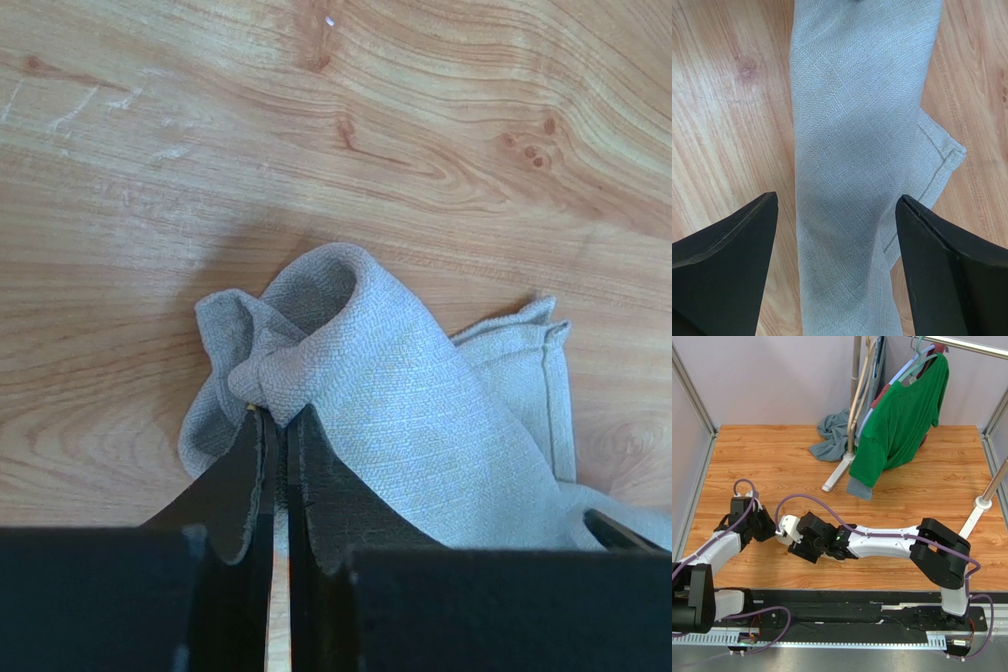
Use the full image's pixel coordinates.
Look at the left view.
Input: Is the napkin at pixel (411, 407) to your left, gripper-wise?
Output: no
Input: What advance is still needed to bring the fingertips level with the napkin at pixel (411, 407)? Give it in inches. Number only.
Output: 0.5
